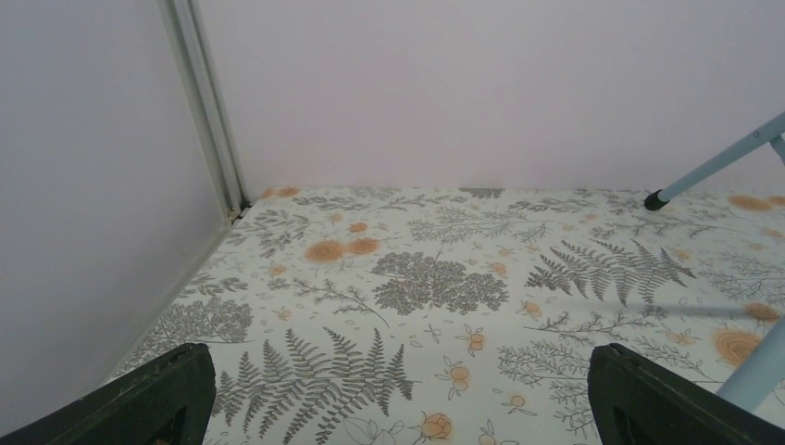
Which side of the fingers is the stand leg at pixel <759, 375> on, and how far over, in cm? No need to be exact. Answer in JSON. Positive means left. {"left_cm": -16}
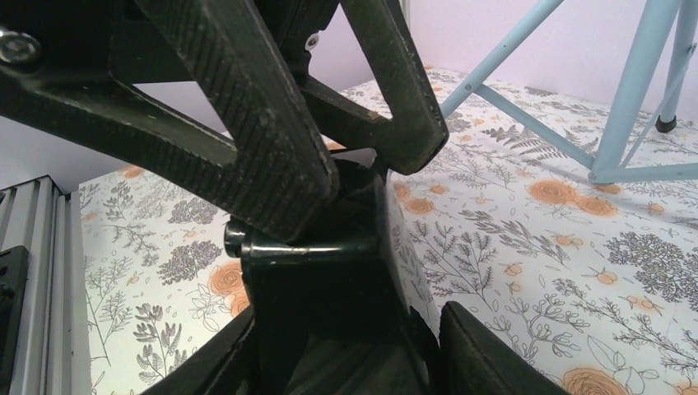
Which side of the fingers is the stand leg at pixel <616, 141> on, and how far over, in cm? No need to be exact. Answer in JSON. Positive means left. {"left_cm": -21}
